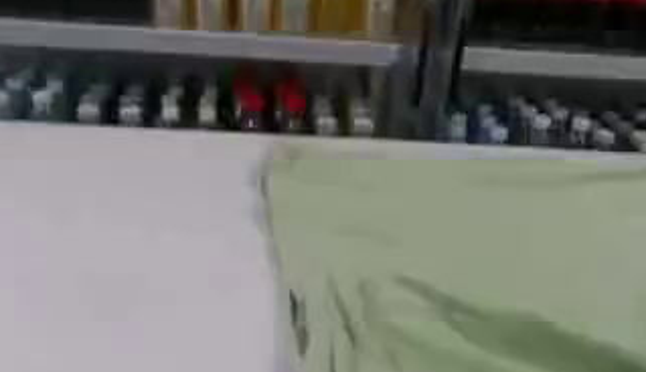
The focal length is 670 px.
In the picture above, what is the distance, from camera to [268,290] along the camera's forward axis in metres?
0.32

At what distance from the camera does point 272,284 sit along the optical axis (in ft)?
1.08

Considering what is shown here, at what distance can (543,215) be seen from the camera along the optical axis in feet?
1.43

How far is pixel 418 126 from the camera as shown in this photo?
118.1 centimetres

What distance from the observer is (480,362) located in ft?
0.95

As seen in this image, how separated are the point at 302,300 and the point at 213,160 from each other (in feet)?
0.58

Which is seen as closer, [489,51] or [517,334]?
[517,334]

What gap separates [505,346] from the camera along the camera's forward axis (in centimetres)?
30.3

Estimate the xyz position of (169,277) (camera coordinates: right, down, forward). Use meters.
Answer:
(-0.076, 0.046, 0.325)

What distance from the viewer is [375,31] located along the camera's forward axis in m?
1.22

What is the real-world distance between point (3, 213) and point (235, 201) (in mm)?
133

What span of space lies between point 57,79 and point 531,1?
2.918 feet

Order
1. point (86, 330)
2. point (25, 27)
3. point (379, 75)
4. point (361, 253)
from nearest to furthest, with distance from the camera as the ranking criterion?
1. point (86, 330)
2. point (361, 253)
3. point (25, 27)
4. point (379, 75)

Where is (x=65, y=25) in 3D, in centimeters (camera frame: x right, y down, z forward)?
(-42.6, -26.4, 112.3)

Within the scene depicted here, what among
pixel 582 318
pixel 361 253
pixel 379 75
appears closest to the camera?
pixel 582 318

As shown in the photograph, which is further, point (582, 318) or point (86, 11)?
point (86, 11)

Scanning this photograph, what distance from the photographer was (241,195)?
1.386 ft

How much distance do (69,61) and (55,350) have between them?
1229 millimetres

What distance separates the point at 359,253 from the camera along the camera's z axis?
0.37 m

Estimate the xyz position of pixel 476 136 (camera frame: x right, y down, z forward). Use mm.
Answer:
(308, -96, 1364)

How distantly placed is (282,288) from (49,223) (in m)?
0.14

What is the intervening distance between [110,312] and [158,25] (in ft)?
3.15

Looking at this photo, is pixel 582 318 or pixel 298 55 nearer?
pixel 582 318
